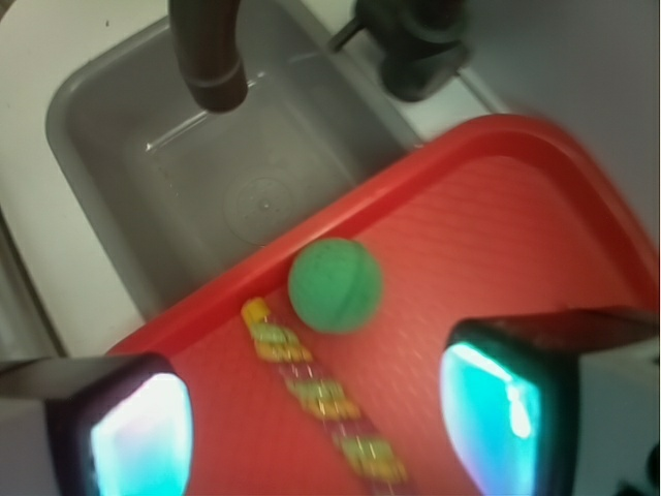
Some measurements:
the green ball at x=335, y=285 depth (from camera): 14 cm
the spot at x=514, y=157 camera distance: 18 cm
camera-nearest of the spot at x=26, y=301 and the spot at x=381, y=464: The spot at x=381, y=464
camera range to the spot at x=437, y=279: 17 cm
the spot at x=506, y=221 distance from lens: 18 cm
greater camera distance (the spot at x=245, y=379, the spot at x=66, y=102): The spot at x=66, y=102
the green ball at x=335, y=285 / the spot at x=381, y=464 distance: 8 cm
